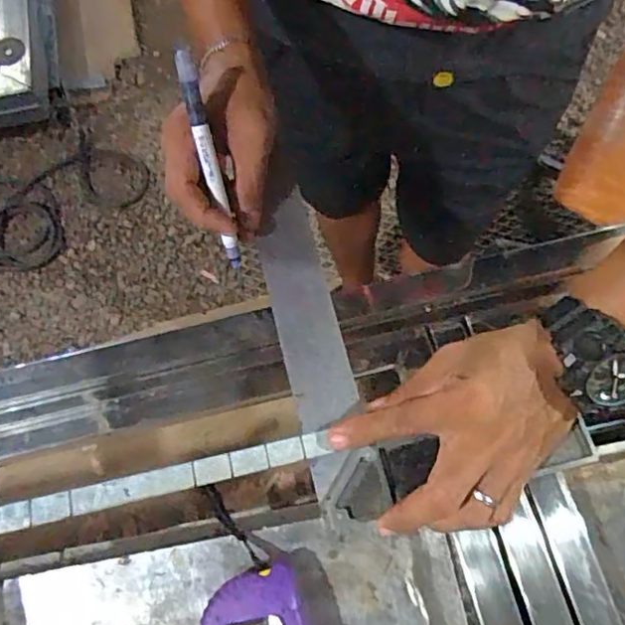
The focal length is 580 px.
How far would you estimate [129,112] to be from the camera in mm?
1486

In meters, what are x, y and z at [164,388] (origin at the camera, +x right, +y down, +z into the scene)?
(-0.108, 0.054, 0.418)

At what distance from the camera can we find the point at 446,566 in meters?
0.405

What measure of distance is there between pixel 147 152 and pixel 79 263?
33.2 cm

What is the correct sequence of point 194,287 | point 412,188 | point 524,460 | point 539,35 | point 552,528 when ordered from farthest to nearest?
1. point 194,287
2. point 412,188
3. point 539,35
4. point 552,528
5. point 524,460

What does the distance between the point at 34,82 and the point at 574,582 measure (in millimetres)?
1393

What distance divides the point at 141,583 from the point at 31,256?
3.835 feet

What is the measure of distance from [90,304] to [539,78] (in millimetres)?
1088

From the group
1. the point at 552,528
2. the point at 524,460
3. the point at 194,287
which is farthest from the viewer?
the point at 194,287

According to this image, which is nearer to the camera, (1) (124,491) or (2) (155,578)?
(1) (124,491)

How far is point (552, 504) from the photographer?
1.293ft

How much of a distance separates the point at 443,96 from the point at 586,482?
387 millimetres

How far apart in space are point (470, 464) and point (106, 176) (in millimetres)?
1324

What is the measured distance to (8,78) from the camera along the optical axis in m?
1.250

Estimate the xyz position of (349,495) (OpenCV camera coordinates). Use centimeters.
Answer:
(2.3, 11.5, 36.9)

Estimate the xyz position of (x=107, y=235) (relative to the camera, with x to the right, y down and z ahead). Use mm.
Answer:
(-500, -187, 1389)

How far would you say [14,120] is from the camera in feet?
4.821

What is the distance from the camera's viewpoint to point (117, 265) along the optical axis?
1368mm

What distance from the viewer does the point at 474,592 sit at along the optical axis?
38.4 centimetres

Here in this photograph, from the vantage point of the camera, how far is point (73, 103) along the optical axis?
1.459 m

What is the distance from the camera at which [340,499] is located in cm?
36.9

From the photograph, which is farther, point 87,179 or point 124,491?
point 87,179

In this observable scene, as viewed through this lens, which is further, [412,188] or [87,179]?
[87,179]
